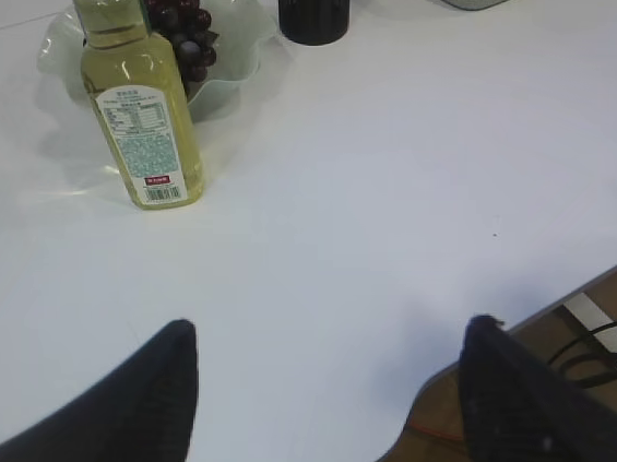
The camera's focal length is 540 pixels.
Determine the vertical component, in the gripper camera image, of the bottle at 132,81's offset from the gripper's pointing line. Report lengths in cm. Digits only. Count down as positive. -2.7
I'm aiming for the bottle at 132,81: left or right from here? left
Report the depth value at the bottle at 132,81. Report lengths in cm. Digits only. 35.2
